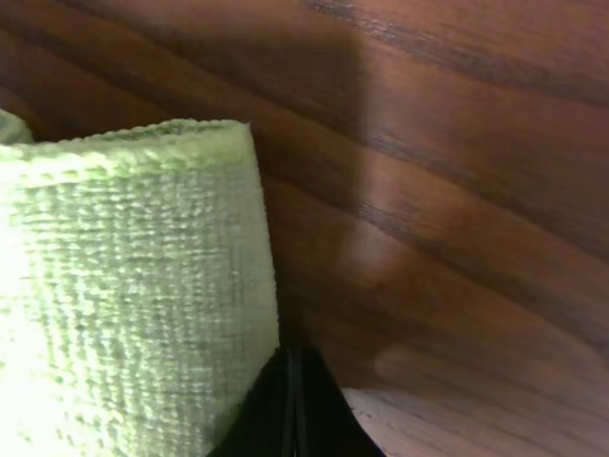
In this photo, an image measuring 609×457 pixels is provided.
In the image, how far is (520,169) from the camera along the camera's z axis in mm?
76

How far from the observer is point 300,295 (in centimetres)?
9.3

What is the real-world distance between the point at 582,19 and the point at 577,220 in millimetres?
34

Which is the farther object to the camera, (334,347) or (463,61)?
(334,347)

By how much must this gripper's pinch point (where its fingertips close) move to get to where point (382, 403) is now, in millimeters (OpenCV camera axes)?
(22, 6, 1)

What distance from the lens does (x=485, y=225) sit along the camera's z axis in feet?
0.26

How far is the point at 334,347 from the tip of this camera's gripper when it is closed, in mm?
13

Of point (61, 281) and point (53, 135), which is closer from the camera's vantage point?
point (61, 281)

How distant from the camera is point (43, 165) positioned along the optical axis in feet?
0.22

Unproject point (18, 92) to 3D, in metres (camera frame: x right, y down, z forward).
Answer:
(-0.070, -0.033, 0.097)

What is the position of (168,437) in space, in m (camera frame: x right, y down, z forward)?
(-0.029, 0.044, 0.086)

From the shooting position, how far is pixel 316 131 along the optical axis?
82mm

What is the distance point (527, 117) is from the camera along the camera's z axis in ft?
0.24

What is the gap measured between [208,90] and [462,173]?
0.05 m

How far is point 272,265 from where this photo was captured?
9.1cm

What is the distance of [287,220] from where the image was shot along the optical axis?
0.292 feet

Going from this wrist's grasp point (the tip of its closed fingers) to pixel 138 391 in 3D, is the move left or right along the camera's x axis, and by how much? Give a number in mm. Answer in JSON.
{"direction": "left", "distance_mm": 30}

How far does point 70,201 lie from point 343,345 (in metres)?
0.06

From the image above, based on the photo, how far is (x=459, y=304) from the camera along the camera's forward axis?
0.09 m

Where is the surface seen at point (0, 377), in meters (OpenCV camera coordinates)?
(-0.063, 0.031, 0.082)

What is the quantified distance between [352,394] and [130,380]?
0.05 meters

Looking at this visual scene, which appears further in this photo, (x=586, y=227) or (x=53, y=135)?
(x=53, y=135)

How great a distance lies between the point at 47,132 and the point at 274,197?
60 mm

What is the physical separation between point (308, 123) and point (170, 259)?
0.04 meters
